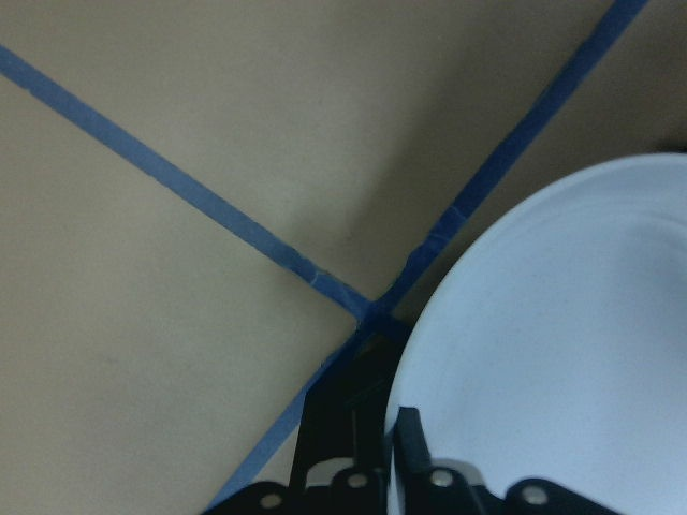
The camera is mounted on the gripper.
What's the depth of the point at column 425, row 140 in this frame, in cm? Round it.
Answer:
Roughly 20cm.
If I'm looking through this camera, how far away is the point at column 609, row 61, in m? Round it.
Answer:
Close to 0.19m.
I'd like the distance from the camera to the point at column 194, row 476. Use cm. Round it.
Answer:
About 25cm from the camera.
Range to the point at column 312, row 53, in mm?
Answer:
Close to 192mm.
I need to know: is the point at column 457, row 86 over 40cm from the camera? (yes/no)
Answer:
No.
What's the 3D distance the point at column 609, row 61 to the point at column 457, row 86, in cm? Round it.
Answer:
About 6cm apart.
